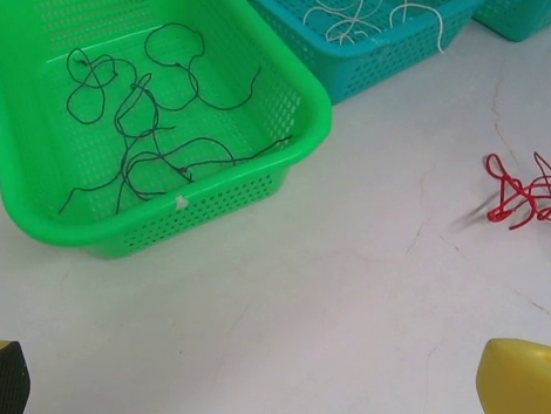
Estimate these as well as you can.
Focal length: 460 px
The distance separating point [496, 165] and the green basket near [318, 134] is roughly 22 cm.
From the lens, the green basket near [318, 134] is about 36 cm away.
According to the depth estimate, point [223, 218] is 42 cm from the camera.
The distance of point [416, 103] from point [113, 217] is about 36 cm.
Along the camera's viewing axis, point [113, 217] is 31 cm out.
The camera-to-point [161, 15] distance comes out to 57 cm.
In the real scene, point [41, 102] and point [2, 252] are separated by 18 cm, point to point.
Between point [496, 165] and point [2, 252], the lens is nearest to point [2, 252].
